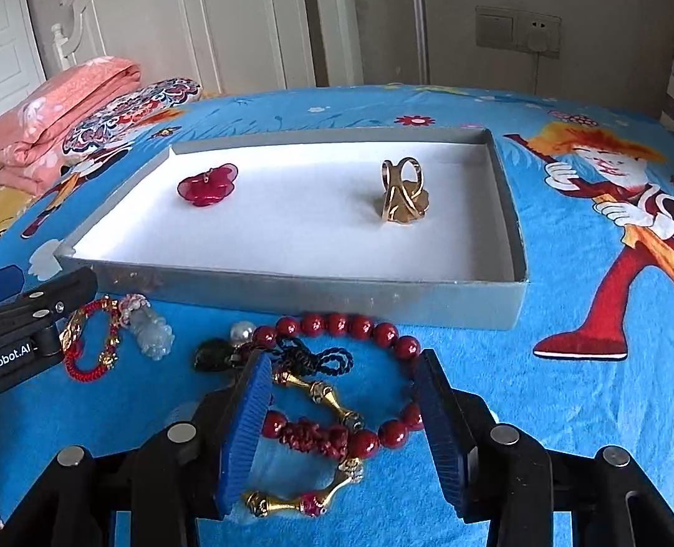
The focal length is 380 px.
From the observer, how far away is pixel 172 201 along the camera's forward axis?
30.5cm

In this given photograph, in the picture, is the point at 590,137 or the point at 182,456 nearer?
the point at 182,456

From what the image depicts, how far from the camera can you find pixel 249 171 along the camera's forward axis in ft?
1.047

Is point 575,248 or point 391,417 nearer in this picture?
point 391,417

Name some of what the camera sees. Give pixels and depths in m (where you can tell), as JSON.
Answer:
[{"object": "gold link bracelet", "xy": [321, 392]}, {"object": "dark red bead bracelet", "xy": [371, 326]}, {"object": "shallow grey tray", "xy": [315, 295], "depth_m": 0.180}, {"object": "green pendant", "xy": [209, 357], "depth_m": 0.179}, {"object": "gold ornament", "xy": [403, 192], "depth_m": 0.230}, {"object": "pale jade charm", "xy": [153, 332], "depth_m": 0.185}]

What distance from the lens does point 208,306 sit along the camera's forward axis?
0.211 m

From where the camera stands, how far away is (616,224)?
0.217m

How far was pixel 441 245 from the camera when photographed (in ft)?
0.724

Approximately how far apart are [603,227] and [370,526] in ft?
0.765

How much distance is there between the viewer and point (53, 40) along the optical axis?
49.17 inches

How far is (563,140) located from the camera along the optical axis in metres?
0.318

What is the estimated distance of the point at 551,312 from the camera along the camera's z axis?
175 millimetres

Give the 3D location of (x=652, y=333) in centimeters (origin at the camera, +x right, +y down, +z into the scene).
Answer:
(16.6, 3.3, 15.1)

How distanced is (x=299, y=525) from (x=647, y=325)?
0.194 metres

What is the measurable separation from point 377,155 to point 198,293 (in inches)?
7.09

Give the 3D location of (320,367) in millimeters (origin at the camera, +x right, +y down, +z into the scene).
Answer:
(-7, 42, 169)

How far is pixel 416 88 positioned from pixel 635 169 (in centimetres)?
29.4

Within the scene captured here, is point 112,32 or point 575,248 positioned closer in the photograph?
point 575,248
